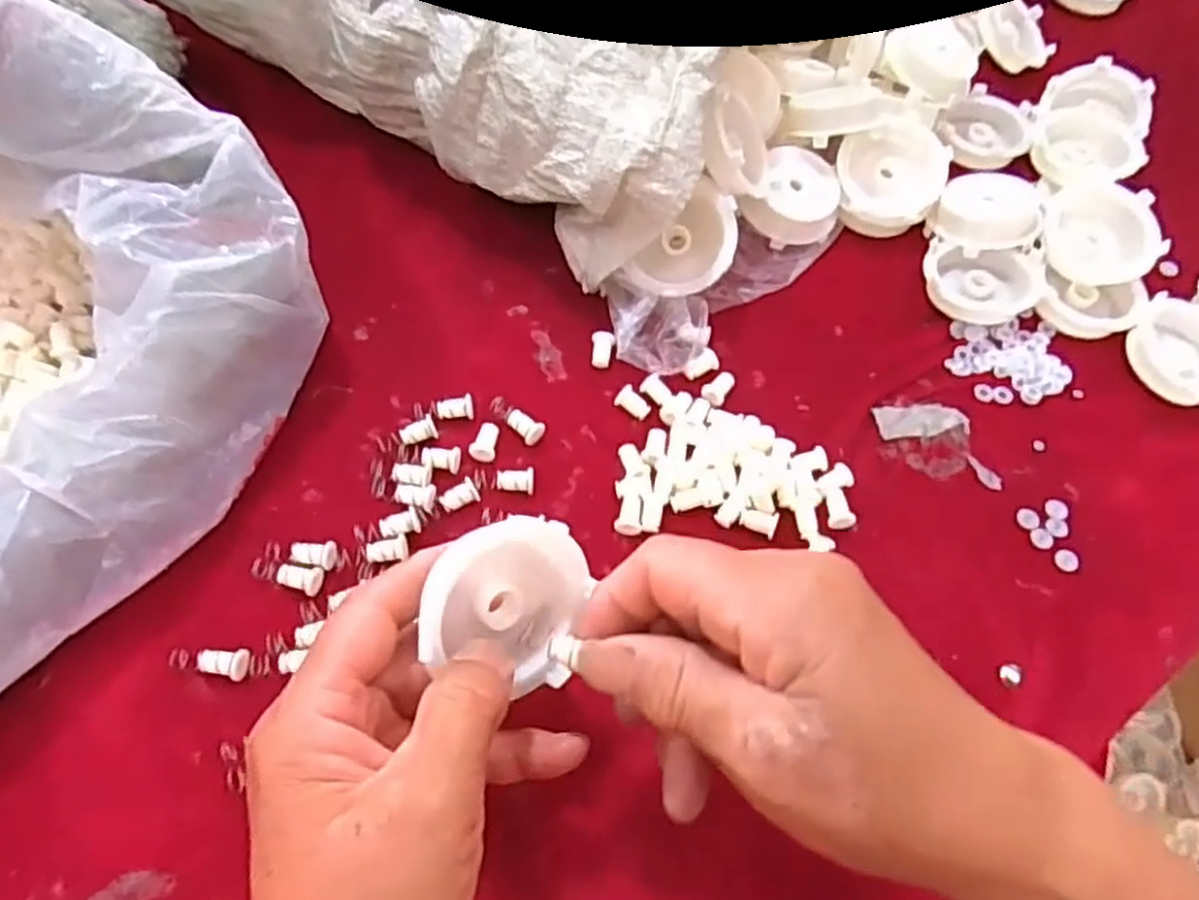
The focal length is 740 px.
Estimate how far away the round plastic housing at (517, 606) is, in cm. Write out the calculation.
Edge pixels: (510, 515), (512, 698)
True size: about 5.7 cm
Size in pixels = sqrt((512 - 510)^2 + (698 - 515)^2) = 183 px
Depth = focal length * true size / size in pixels = 740 * 5.7 / 183 = 23.0 cm
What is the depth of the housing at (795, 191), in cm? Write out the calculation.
Edge pixels: (737, 198), (840, 198)
True size: about 5.6 cm
Size in pixels = 840 - 737 = 103 px
Depth = focal length * true size / size in pixels = 740 * 5.6 / 103 = 40.2 cm
